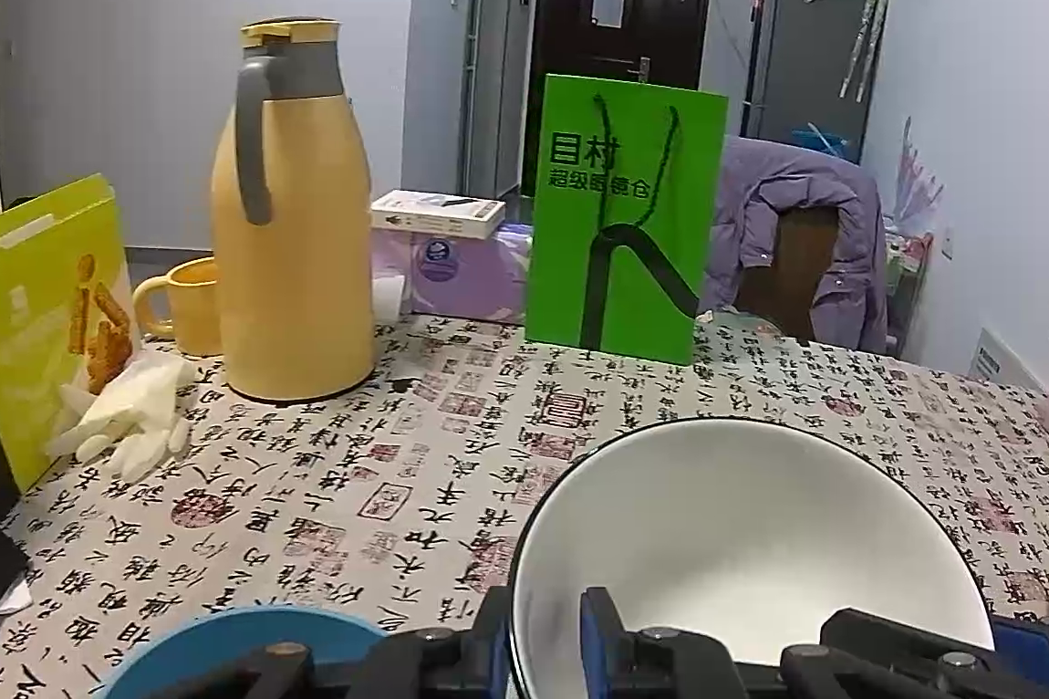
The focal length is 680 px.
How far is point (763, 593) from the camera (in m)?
0.181
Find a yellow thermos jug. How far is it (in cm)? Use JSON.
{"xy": [292, 178], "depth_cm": 46.5}
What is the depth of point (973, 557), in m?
0.447
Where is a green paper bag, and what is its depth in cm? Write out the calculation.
Location: (627, 153)
Edge pixels: (535, 208), (710, 229)
Span in the image = √((710 − 535)² + (229 − 208)²) = 176 px
Real span ≈ 17.1 cm
Distance from the camera = focal length × real span ÷ span in the image = 680 × 17.1 ÷ 176 = 66.1 cm
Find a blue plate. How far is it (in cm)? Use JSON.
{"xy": [216, 640], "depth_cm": 25.6}
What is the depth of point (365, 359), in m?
0.590
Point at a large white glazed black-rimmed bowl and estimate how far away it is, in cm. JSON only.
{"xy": [738, 533], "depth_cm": 18.2}
